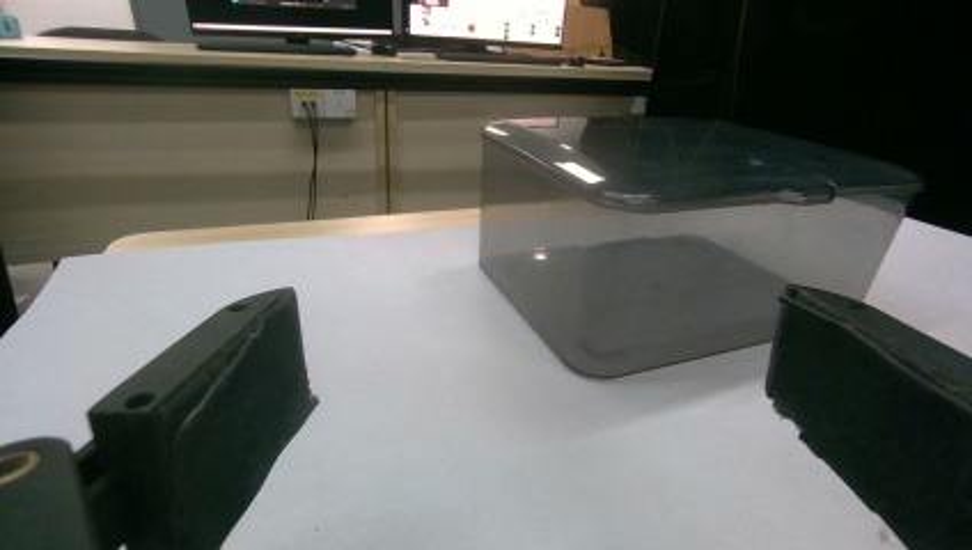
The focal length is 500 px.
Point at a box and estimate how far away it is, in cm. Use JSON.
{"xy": [691, 241], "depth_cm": 23.9}
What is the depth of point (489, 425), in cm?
22.9
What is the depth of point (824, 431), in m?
0.079
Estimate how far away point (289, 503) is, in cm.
18.5
